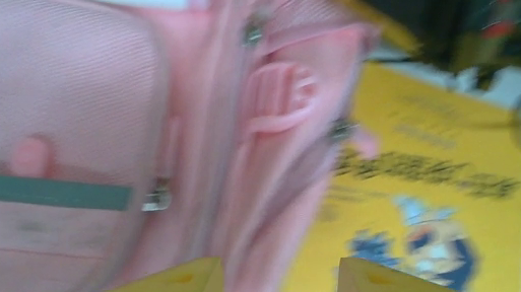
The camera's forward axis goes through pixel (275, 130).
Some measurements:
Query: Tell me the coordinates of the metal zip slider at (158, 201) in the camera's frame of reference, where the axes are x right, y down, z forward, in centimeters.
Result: (-5.6, 3.4, 19.2)
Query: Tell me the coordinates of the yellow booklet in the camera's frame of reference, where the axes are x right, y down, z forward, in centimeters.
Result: (9.4, 4.7, 23.7)
